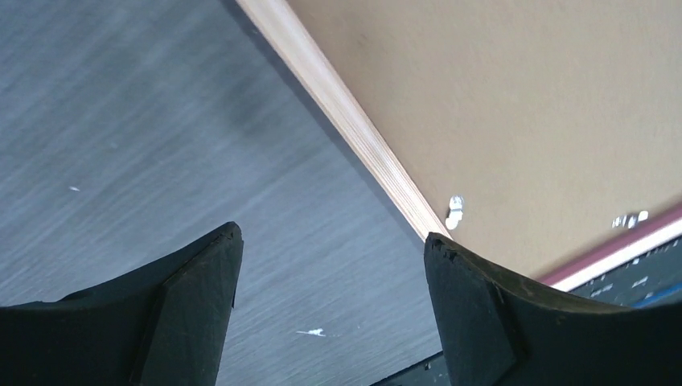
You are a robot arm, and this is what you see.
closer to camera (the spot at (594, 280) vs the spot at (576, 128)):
The spot at (576, 128)
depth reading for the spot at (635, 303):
30.9 centimetres
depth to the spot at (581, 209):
23.3 centimetres
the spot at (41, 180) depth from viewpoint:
18.0 centimetres
